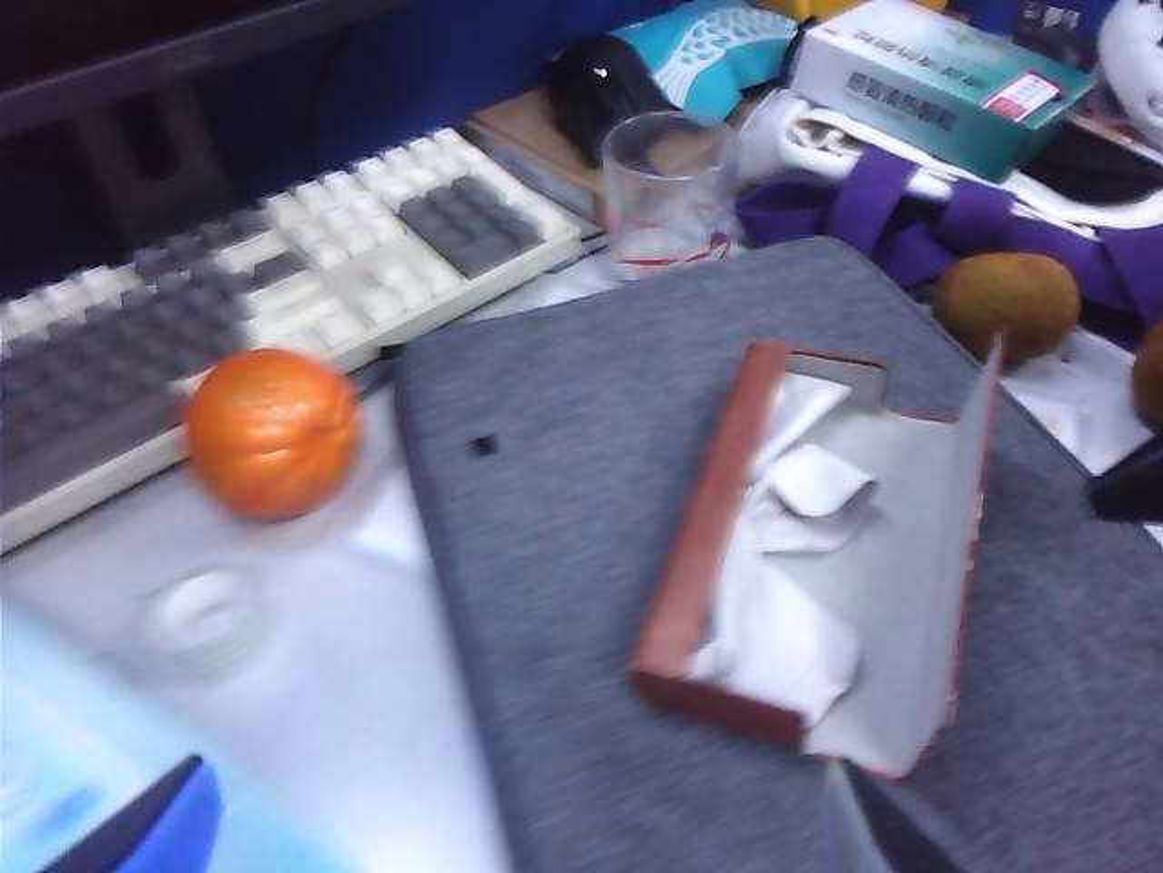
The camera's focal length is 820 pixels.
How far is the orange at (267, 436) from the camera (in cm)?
36.0
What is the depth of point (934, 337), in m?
0.418
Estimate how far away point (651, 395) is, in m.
0.395
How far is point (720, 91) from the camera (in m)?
0.601
